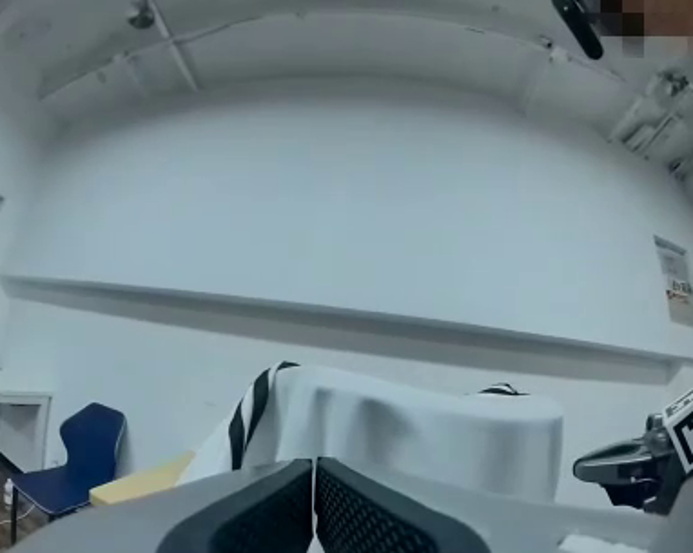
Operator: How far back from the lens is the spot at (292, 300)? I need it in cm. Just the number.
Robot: 114.8
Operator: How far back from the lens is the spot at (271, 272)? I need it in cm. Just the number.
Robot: 119.5
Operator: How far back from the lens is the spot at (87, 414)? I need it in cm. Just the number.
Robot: 101.4
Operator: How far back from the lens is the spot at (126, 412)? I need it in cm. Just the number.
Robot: 107.6
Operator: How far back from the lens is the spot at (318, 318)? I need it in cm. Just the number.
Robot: 123.9
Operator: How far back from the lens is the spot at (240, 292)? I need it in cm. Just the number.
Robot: 116.5
